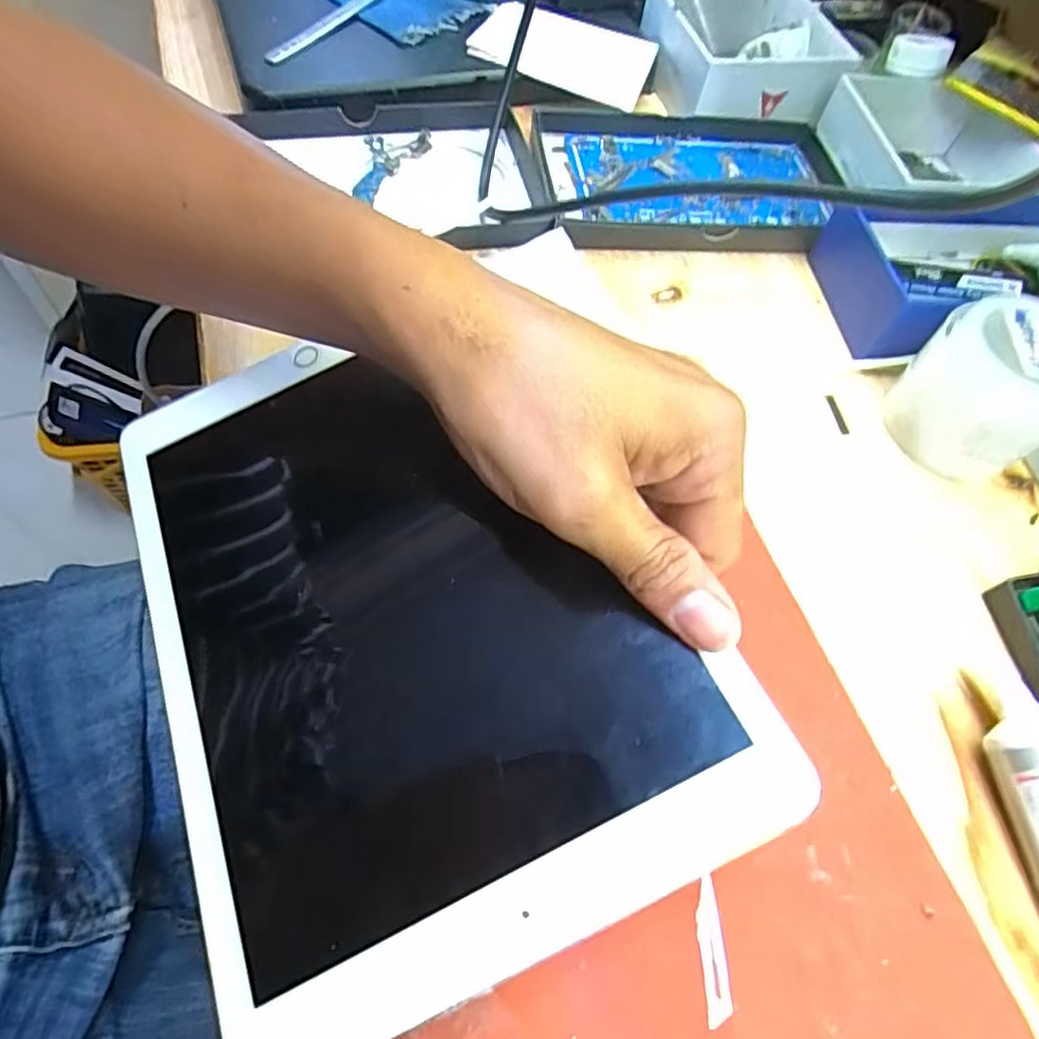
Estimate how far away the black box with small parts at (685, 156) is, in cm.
37.5
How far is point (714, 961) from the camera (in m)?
0.192
